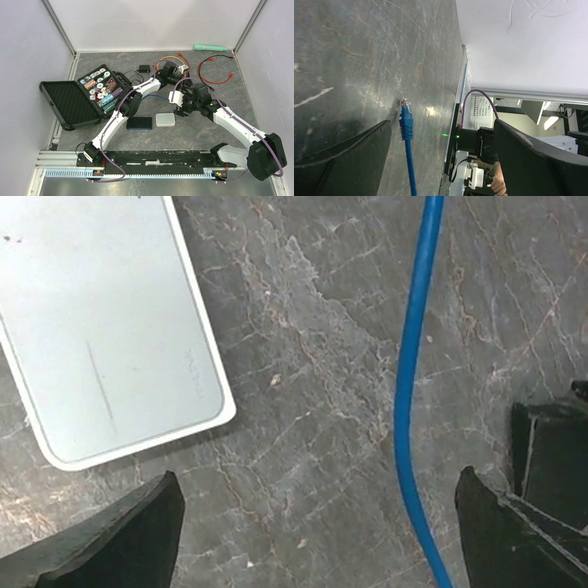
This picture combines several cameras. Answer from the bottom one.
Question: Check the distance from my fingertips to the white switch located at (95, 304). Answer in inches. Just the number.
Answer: 4.3

